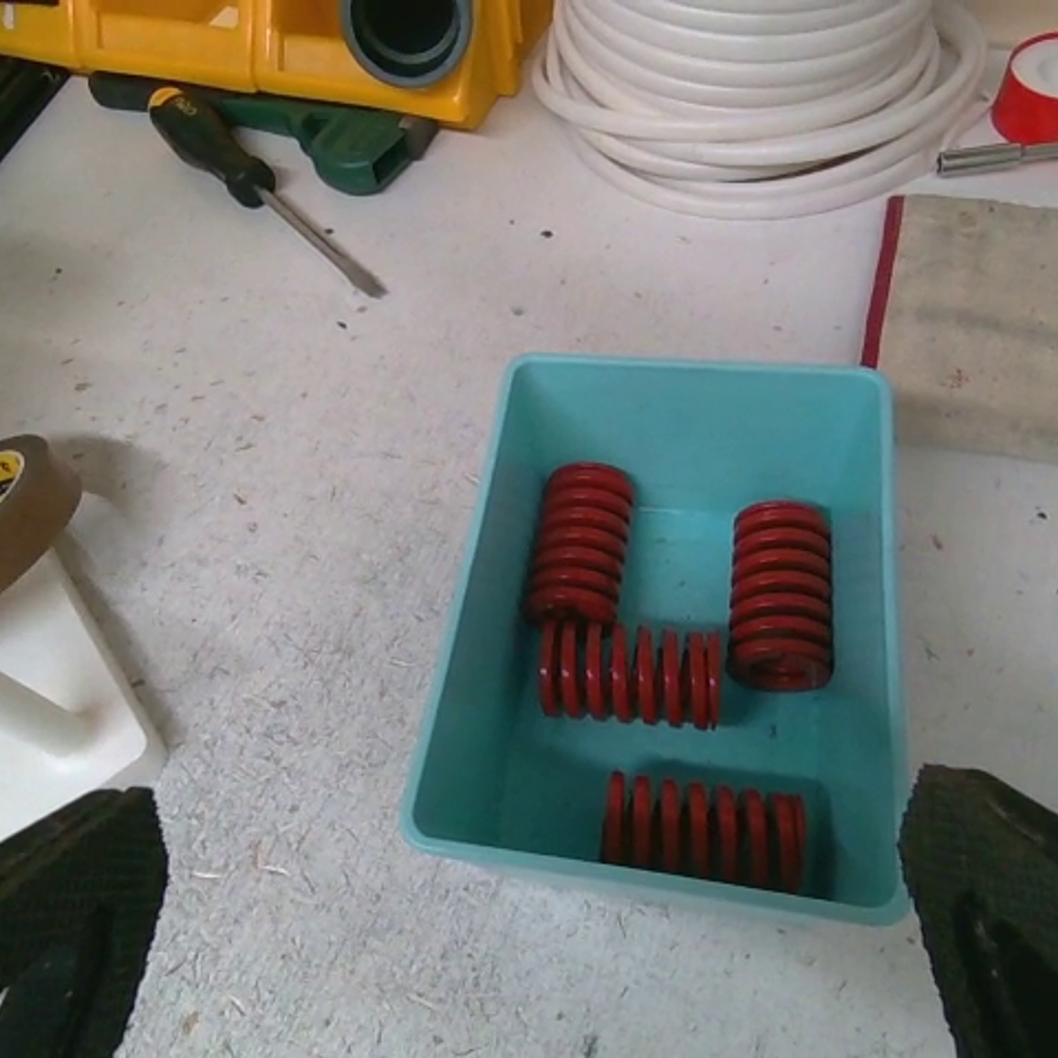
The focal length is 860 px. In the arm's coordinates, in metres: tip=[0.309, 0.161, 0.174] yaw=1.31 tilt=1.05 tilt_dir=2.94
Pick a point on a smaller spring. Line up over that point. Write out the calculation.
Smaller spring: pixel (594, 677)
Where the gripper would land: (583, 972)
Error right in the image ≈ 0.007 m
Error up in the image ≈ 0.072 m
Image right, in the arm's axes = (cos(yaw), sin(yaw)) = (cos(1.31), sin(1.31)) = (0.258, 0.966)
Image up, in the arm's axes = (-sin(yaw), cos(yaw)) = (-0.966, 0.258)
Move = error right × image right + error up × image up = 0.007 × (0.258, 0.966) + 0.072 × (-0.966, 0.258) = (-0.068, 0.025) m
Target = tip + move = (0.309, 0.161) + (-0.068, 0.025) = (0.241, 0.186) m
Distance to move = √((-0.068)² + 0.025²) = 0.072 m
Already lined up (within 0.02 m)? 0.072 ≥ 0.02, so no
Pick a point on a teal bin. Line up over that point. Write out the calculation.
Teal bin: pixel (713, 439)
Where the gripper would land: (583, 972)
Error right in the image ≈ 0.048 m
Error up in the image ≈ 0.143 m
Image right, in the arm's axes = (cos(yaw), sin(yaw)) = (cos(1.31), sin(1.31)) = (0.258, 0.966)
Image up, in the arm's axes = (-sin(yaw), cos(yaw)) = (-0.966, 0.258)
Move = error right × image right + error up × image up = 0.048 × (0.258, 0.966) + 0.143 × (-0.966, 0.258) = (-0.126, 0.083) m
Target = tip + move = (0.309, 0.161) + (-0.126, 0.083) = (0.183, 0.244) m
Distance to move = √((-0.126)² + 0.083²) = 0.151 m
Already lined up (within 0.02 m)? 0.151 ≥ 0.02, so no
